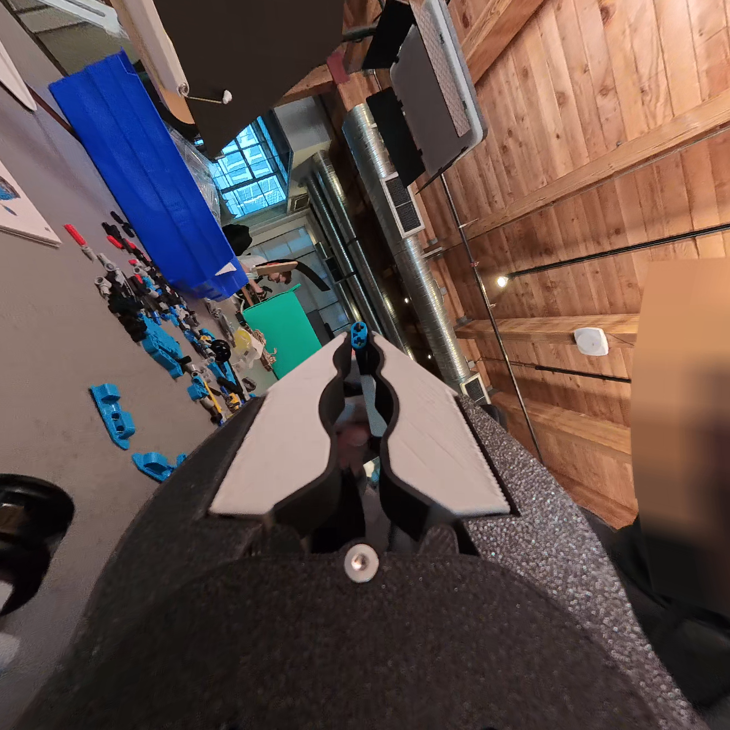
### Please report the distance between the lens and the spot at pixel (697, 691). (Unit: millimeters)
around 218 mm

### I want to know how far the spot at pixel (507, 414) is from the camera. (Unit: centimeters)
around 446.9 cm

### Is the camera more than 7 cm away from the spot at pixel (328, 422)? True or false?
true

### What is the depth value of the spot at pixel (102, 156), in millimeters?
around 397 mm

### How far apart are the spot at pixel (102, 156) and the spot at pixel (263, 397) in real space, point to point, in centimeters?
around 51.5 cm

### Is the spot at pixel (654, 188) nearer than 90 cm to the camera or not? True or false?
false

